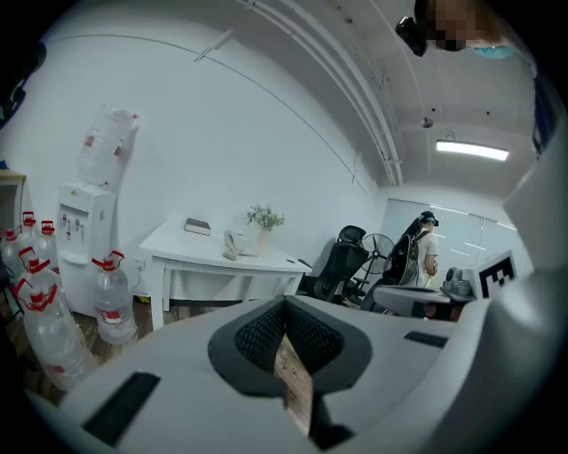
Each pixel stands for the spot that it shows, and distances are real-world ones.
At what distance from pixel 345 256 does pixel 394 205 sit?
95.66 inches

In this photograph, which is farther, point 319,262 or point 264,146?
point 319,262

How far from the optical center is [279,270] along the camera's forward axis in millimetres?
706

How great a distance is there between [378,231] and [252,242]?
2832mm

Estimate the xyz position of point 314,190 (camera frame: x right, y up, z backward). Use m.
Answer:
(0.386, 0.463, -1.565)

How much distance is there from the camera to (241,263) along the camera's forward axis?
1.886ft

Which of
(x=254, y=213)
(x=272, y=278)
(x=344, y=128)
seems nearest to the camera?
(x=254, y=213)

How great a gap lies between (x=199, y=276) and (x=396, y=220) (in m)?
3.513

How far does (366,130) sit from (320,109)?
1465 millimetres

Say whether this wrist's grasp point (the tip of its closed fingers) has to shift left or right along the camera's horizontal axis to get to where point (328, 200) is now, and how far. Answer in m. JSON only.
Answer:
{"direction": "right", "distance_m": 0.625}

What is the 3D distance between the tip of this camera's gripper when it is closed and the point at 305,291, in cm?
155.5

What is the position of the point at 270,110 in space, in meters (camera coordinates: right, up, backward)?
(-0.119, 1.133, -1.038)

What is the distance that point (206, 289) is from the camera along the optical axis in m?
1.060

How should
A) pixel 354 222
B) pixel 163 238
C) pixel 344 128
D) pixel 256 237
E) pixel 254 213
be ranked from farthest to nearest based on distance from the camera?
pixel 354 222
pixel 344 128
pixel 256 237
pixel 254 213
pixel 163 238

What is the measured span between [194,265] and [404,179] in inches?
147.15

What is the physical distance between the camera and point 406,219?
2.240 metres

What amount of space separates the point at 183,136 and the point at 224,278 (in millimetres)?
1220

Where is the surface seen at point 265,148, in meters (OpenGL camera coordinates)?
(-0.154, 0.730, -1.113)

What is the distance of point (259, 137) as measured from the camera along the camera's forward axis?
3.467 ft

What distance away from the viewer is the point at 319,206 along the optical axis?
1.681m

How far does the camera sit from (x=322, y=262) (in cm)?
198.7

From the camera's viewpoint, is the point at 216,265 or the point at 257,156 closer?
the point at 216,265

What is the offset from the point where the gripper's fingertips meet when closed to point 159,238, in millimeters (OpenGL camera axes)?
(-531, 8, -340)

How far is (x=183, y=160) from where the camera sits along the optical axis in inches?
30.49

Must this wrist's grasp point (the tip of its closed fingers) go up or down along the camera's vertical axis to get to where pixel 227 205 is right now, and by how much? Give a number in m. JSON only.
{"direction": "up", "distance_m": 0.242}

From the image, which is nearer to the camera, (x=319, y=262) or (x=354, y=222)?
(x=319, y=262)

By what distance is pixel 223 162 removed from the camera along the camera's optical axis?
0.943m
